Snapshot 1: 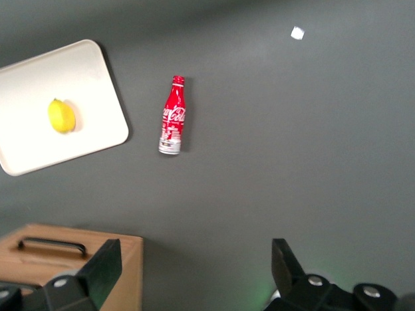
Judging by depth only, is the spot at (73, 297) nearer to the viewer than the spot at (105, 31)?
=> yep
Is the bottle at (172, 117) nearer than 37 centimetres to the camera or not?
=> nope
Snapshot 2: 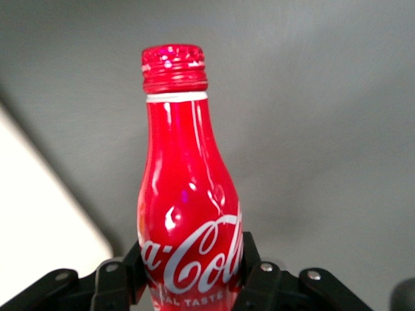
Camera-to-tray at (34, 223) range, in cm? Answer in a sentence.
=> Seen from the camera, the tray at (34, 223) lies at a depth of 24.6 centimetres.
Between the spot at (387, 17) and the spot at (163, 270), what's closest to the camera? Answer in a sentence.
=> Between the spot at (387, 17) and the spot at (163, 270), the lens is nearest to the spot at (163, 270).
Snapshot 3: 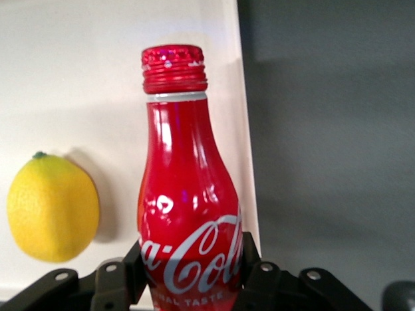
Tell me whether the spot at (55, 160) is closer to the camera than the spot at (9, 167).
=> yep
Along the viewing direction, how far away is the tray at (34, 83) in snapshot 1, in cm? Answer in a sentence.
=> Seen from the camera, the tray at (34, 83) in snapshot 1 lies at a depth of 64.8 centimetres.
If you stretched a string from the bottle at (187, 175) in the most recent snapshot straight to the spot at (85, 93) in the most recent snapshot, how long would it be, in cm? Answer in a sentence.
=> A string stretched from the bottle at (187, 175) in the most recent snapshot to the spot at (85, 93) in the most recent snapshot would measure 12.6 centimetres.
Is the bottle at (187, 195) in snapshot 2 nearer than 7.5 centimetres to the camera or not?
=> nope
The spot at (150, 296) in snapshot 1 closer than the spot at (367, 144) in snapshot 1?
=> nope
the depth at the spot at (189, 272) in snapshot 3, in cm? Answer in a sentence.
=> From where the picture was taken, the spot at (189, 272) in snapshot 3 is about 11.4 centimetres away.
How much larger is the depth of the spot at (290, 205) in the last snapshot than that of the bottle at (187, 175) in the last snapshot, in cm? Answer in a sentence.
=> Along the optical axis, the spot at (290, 205) in the last snapshot is offset behind the bottle at (187, 175) in the last snapshot by 6.9 centimetres.
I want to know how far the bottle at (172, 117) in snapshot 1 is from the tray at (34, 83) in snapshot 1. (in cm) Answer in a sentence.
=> The distance separating the bottle at (172, 117) in snapshot 1 and the tray at (34, 83) in snapshot 1 is roughly 37.4 centimetres.
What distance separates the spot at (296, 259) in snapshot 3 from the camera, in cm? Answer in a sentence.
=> The spot at (296, 259) in snapshot 3 appears at a camera distance of 18.7 centimetres.
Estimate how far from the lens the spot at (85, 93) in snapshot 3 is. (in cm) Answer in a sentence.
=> Looking through the camera, the spot at (85, 93) in snapshot 3 is about 18.9 centimetres away.
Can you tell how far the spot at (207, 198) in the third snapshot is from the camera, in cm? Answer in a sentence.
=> Along the camera's viewing axis, the spot at (207, 198) in the third snapshot is 11.1 centimetres out.
